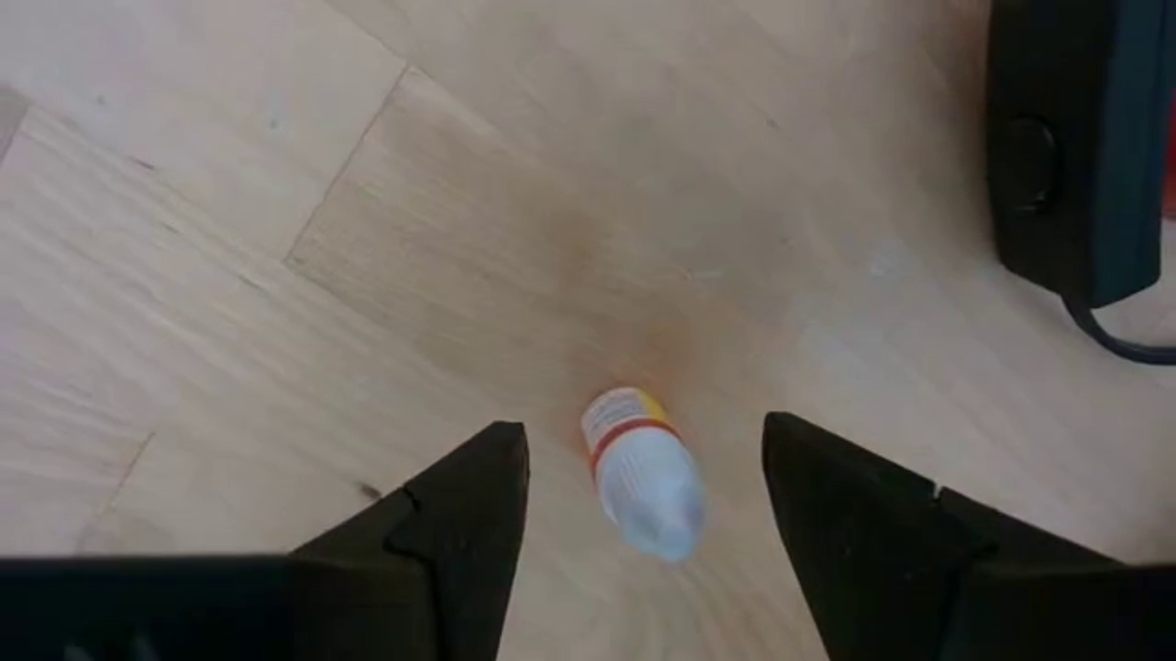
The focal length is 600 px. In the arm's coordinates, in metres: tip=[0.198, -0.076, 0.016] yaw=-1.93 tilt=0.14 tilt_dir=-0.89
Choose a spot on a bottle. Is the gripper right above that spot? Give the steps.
Bottle: pixel (644, 461)
Going straight down, the gripper lands at: (644, 425)
Offset right in the picture ≈ -0.001 m
Offset up in the picture ≈ -0.004 m
Picture right, in the arm's axes = (cos(yaw), sin(yaw)) = (cos(-1.93), sin(-1.93)) = (-0.352, -0.936)
Picture up, in the arm's axes = (-sin(yaw), cos(yaw)) = (0.936, -0.352)
Move = offset right × picture right + offset up × picture up = -0.001 × (-0.352, -0.936) + (-0.004) × (0.936, -0.352) = (-0.003, 0.002) m
Goal = tip + move = (0.198, -0.076) + (-0.003, 0.002) = (0.195, -0.074) m
Distance to move = √((-0.003)² + 0.002²) = 0.004 m
Lined up (within 0.02 m)? 0.004 < 0.02, so yes
